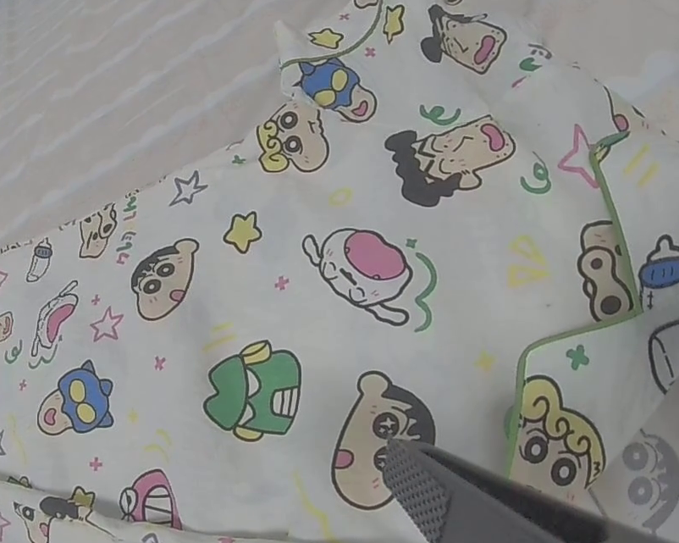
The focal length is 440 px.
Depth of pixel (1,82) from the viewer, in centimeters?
48.6 cm
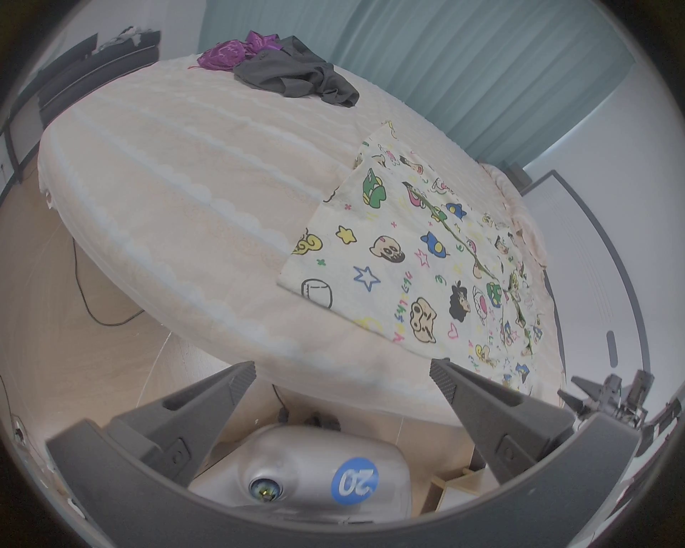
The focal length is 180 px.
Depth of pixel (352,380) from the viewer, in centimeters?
14.7 cm
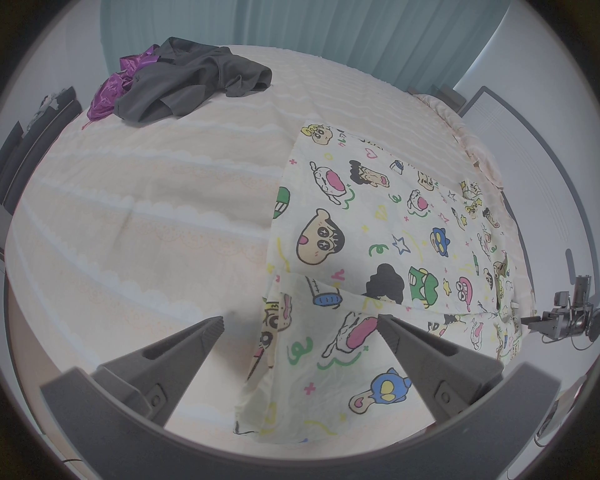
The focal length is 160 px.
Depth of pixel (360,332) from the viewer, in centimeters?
10.9 cm
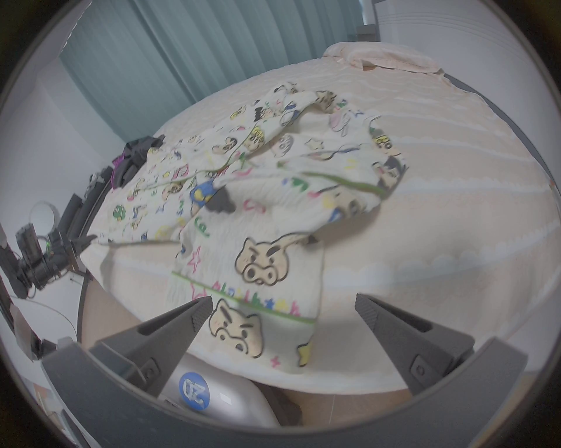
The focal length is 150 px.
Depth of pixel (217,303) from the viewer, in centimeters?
11.2 cm
